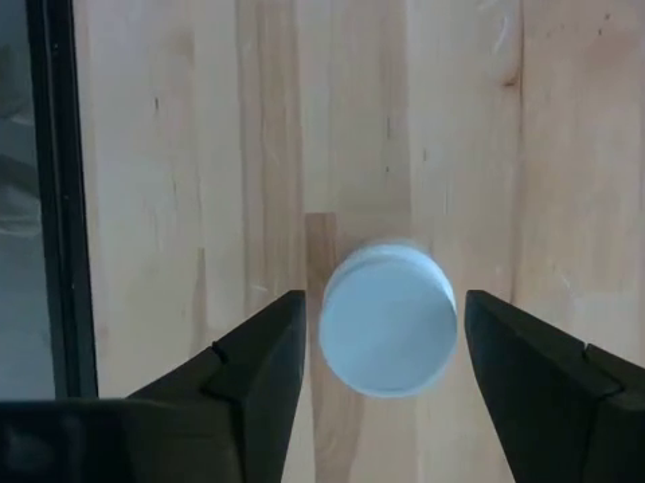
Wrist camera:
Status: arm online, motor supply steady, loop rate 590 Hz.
1. Find which of the wooden table at 625,160 and the pill bottle at 387,318 lies farther from the camera.
wooden table
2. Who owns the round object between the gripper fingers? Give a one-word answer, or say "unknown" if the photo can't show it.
Unknown
3. I'm wondering how far pixel 540,176 is from the wooden table at 625,160. (Unit: centimeters) A rough figure will do.
3
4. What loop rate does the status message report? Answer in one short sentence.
The reported loop rate is 590 Hz.
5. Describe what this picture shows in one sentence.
Two black gripper fingers are on either side of a round white-topped object on a light wooden surface, seen from above, with a black edge at the left.
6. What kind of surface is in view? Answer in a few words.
A light wooden surface
7. What's the length of the vector from the pill bottle at 387,318 to the dark metal rail at 57,201? (Unit: centimeters) A rough figure will do.
16
8. the depth at the dark metal rail at 57,201? (Unit: centimeters) A rough figure will do.
20
